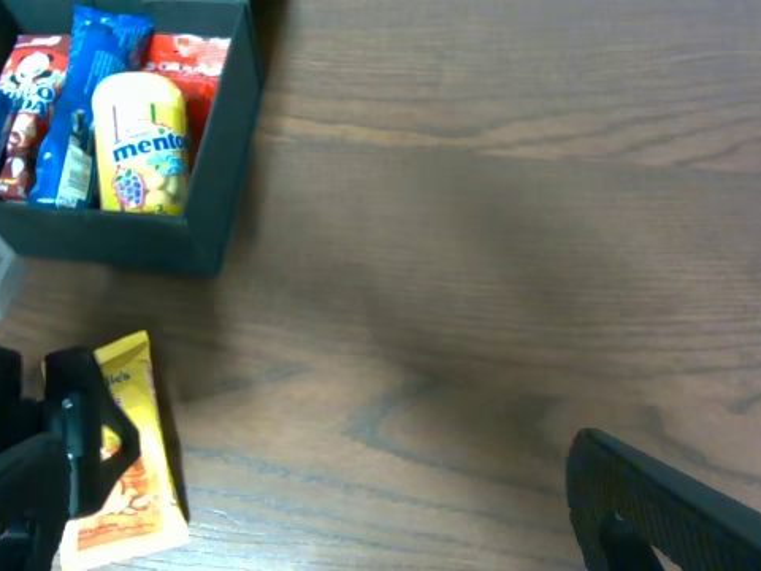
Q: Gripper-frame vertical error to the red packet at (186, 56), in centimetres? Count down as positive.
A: -6.6
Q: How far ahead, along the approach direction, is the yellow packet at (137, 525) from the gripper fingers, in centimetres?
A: 12.8
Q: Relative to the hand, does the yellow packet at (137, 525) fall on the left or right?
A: left
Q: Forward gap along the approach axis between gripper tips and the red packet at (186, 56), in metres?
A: 0.347
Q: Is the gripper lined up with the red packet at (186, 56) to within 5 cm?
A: nope
